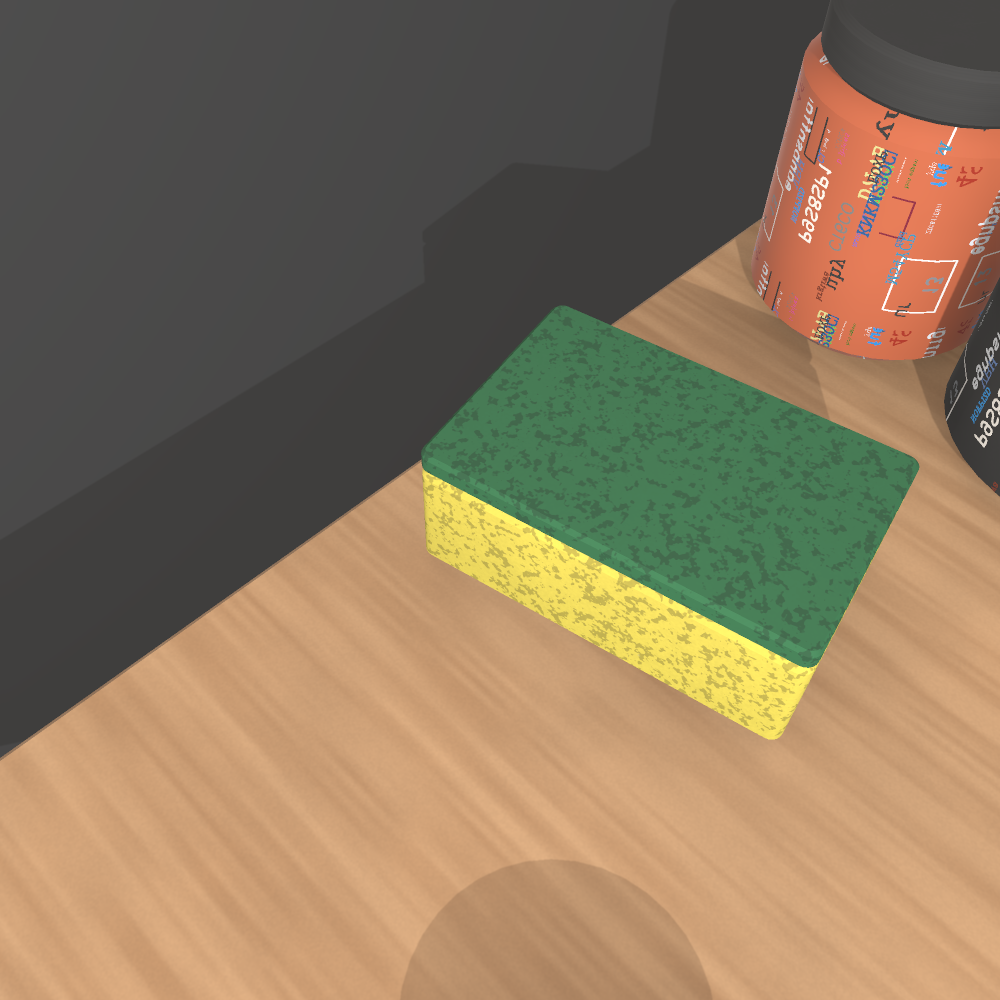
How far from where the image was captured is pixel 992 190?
270 mm

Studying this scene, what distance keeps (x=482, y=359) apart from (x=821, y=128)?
27.0 centimetres

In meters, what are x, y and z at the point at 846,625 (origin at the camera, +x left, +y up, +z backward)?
(-0.086, -0.031, -0.264)

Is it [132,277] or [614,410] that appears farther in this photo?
[132,277]

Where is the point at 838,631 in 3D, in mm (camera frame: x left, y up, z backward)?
(-84, -33, -263)

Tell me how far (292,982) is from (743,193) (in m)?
0.547

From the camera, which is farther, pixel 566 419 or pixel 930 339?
pixel 930 339

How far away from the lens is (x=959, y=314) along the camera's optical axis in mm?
306

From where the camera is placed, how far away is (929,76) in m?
0.254

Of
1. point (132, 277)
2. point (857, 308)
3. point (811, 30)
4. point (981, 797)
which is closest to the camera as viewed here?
point (981, 797)

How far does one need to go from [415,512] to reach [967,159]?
0.166 meters

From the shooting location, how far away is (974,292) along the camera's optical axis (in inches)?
11.84

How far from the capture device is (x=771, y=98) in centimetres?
59.6

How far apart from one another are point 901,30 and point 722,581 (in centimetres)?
14.8

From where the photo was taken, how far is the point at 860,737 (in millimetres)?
245

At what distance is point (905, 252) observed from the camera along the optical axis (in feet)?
0.940

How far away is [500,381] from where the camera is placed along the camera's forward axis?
259 mm

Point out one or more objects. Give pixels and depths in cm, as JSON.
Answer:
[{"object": "sponge", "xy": [662, 512], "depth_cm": 23.5}]
